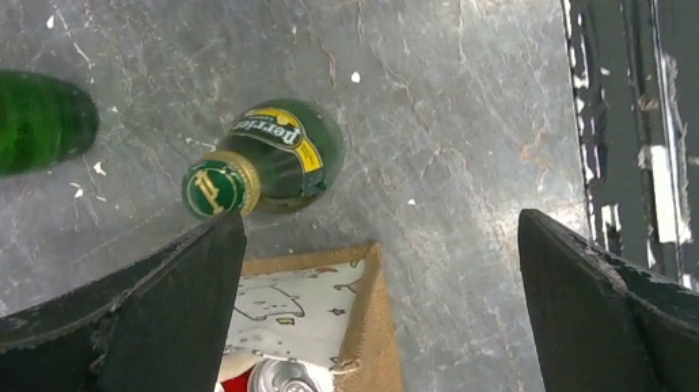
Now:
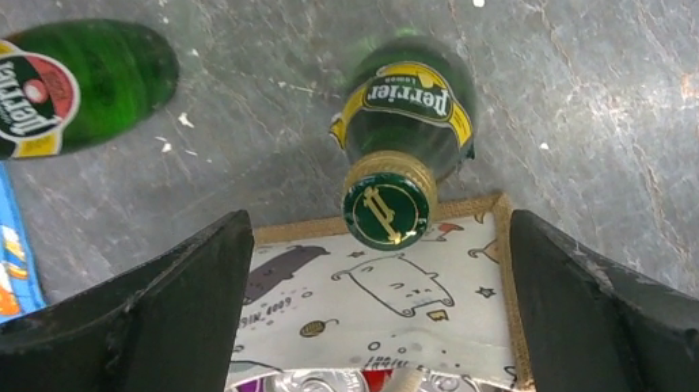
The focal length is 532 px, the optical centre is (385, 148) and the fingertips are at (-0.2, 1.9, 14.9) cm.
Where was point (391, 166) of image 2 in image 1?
[222, 157]
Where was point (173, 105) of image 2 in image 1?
[89, 154]
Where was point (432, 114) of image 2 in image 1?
[279, 141]
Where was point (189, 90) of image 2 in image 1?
[106, 141]
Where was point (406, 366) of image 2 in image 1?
[243, 350]
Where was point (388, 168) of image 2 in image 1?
[219, 158]
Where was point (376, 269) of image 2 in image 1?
[247, 293]
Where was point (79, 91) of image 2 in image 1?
out of view
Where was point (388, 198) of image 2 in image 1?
[215, 179]
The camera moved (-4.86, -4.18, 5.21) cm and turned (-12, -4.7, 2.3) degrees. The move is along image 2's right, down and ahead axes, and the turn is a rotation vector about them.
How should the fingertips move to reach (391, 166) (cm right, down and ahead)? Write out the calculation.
In image 1: (222, 157)
Lens distortion: small
Without the rotation = (222, 157) rotated by (12, 4.7, -2.3) degrees = (265, 51)
Shift in x = 265 − 391 = -126 px
Pixels from centre = 265 − 385 = -120 px
Depth = (focal length × move right − pixels from centre × move ahead) / shift = (532 × (-4.86) − (-120) × 5.21) / (-126) = (-2585.52 − (-625.2)) / (-126) = -1960.32 / (-126) = 15.6 cm
Right of the camera = (x − centre x) × depth / focal length = (391 − 385) × 15.6 / 532 = 0.2 cm
Down from the camera = (y − centre y) × depth / focal length = (166 − 148) × 15.6 / 532 = 0.5 cm
From the fingertips = (right, down, depth) − fingertips = (0.2, 0.5, 15.6) − (-0.2, 1.9, 14.9) = (0.4, -1.4, 0.7) cm
Between the fingers? maybe
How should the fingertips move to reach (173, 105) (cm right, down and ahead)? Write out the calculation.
In image 1: (89, 154)
Lens distortion: small
Without the rotation = (89, 154) rotated by (12, 4.7, -2.3) degrees = (138, 54)
Shift in y = 54 − 105 = -51 px
Pixels from centre = 54 − 148 = -94 px
Depth = (focal length × move down − pixels from centre × move ahead) / shift = (532 × (-4.18) − (-94) × 5.21) / (-51) = (-2223.76 − (-489.74)) / (-51) = -1734.02 / (-51) = 34.0 cm
Right of the camera = (x − centre x) × depth / focal length = (173 − 385) × 34.0 / 532 = -13.5 cm
Down from the camera = (y − centre y) × depth / focal length = (105 − 148) × 34.0 / 532 = -2.7 cm
From the fingertips = (right, down, depth) − fingertips = (-13.5, -2.7, 34.0) − (-0.2, 1.9, 14.9) = (-13.3, -4.6, 19.1) cm
Between the fingers? no
